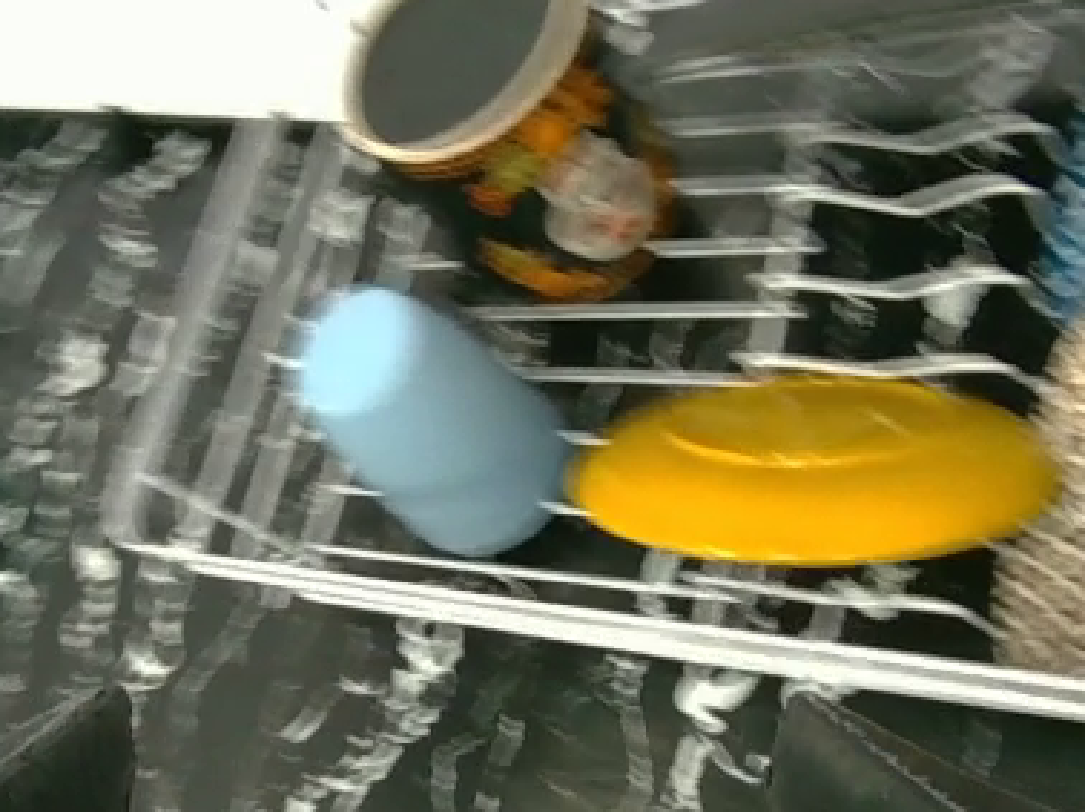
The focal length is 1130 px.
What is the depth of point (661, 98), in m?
0.535
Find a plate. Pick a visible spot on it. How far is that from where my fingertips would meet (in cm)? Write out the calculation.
Where the fingertips would meet: at (440, 718), depth: about 14.9 cm
Plate: at (776, 471), depth: about 32.2 cm
Forward = object depth - fingertip depth = 32.2 - 14.9 = 17.3 cm
Right of the fingertips: about 9.4 cm
Down from the fingertips: about -4.8 cm
Straight-line distance = sqrt(forward^2 + right^2 + down^2) = sqrt(17.3^2 + 9.4^2 + (-4.8)^2) = 20.3 cm
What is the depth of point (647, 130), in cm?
44.2
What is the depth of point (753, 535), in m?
0.309
